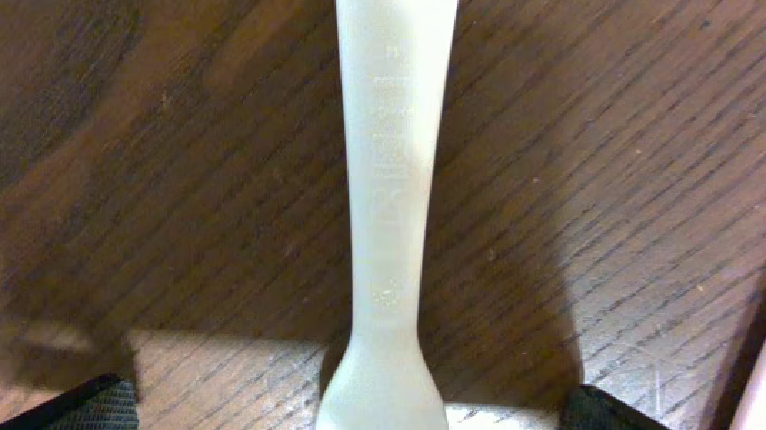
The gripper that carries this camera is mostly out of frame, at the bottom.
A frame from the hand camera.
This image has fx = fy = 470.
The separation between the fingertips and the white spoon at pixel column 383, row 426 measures 1.1cm.
